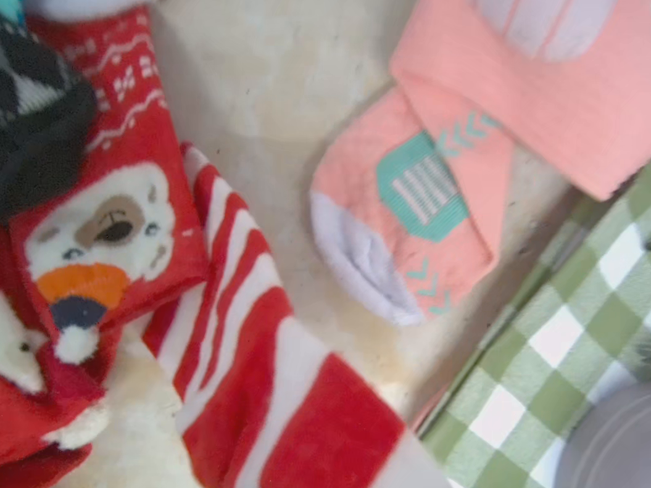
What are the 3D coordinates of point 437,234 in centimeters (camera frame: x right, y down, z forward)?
(5.2, -0.3, 18.2)

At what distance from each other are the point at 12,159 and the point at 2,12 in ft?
0.170

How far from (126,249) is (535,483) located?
208 mm

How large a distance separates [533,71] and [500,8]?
0.024 m

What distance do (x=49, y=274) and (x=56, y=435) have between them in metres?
0.055

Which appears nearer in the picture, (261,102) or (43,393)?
(43,393)

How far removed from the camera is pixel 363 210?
0.185m

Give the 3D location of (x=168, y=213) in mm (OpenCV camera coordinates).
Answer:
(-53, -9, 161)

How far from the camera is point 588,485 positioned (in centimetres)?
16.3

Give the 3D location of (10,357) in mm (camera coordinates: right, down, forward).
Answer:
(-106, 38, 161)

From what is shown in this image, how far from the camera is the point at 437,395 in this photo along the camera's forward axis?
0.185 meters

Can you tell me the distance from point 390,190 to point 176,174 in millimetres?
84

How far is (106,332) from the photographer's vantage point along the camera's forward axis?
0.524ft

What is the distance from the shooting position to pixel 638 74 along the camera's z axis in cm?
14.3

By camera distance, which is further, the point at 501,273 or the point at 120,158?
the point at 501,273

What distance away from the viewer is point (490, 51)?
159 mm

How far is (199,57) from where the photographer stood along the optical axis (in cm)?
20.6

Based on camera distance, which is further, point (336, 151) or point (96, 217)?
point (336, 151)

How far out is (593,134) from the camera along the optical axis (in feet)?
0.498

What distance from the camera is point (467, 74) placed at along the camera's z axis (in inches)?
6.58

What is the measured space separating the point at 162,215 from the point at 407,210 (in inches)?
3.75
